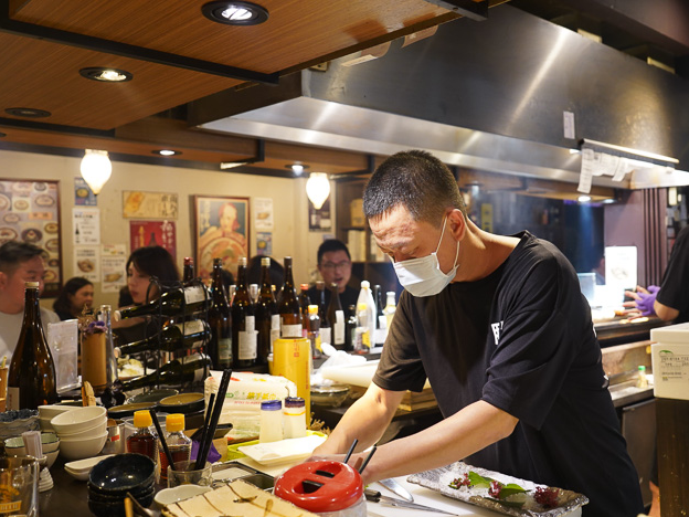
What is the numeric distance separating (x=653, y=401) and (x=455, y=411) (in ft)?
7.48

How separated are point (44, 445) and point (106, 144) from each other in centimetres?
167

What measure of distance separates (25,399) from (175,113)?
4.82 feet

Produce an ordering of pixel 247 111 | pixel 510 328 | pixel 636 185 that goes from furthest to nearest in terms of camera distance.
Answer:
pixel 636 185 > pixel 247 111 > pixel 510 328

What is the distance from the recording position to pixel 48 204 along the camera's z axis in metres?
5.74

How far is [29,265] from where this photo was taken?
4.01m

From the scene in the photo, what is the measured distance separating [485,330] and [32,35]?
55.0 inches

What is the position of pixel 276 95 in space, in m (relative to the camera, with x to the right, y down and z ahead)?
(-0.26, -0.64, 2.53)

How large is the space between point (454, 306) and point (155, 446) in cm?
93

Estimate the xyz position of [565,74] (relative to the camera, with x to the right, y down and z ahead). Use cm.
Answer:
(136, -113, 376)

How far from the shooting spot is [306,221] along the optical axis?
728 centimetres

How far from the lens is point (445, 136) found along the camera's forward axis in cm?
319

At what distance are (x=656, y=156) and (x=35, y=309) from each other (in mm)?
4008

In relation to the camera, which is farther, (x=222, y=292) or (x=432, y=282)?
(x=222, y=292)

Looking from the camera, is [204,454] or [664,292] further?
[664,292]

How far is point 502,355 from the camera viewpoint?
63.1 inches

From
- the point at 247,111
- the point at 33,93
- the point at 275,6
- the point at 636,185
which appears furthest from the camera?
the point at 636,185

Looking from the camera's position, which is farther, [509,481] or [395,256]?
[395,256]

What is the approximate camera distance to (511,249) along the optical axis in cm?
190

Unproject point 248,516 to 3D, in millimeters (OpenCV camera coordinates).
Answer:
(-153, 419, 1044)

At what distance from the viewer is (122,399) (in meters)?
2.36

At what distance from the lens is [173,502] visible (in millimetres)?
1251

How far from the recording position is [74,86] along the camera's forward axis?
204cm
